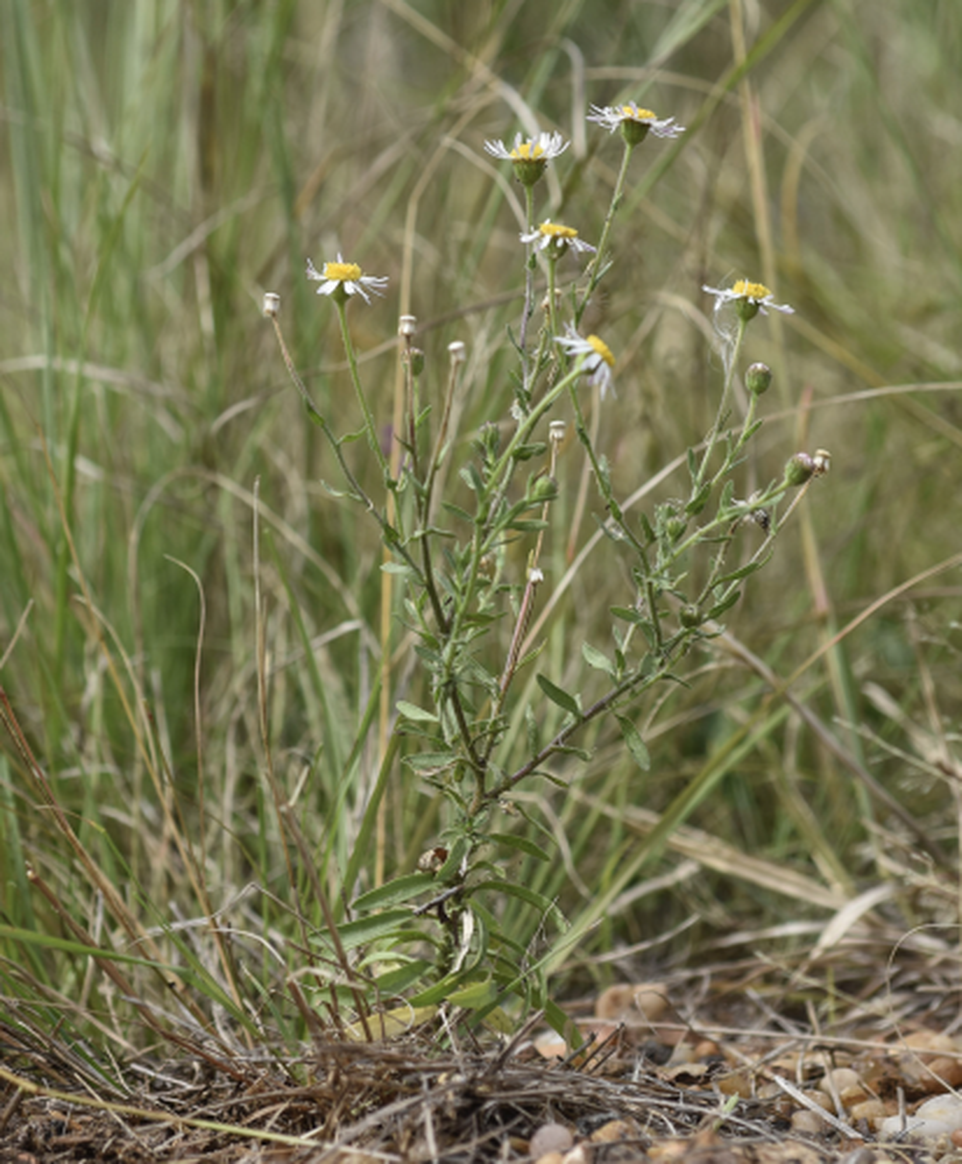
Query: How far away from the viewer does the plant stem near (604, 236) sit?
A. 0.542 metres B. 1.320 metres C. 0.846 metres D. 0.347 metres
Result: A. 0.542 metres
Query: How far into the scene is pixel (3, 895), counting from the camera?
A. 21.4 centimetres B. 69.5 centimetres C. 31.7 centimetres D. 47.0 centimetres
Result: B. 69.5 centimetres
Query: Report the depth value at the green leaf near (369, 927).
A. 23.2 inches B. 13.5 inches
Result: A. 23.2 inches
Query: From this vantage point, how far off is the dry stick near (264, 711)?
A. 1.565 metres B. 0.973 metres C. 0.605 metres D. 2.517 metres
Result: C. 0.605 metres
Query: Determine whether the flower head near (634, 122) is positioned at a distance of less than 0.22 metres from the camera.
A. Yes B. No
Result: B. No
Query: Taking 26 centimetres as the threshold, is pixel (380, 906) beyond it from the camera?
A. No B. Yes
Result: B. Yes
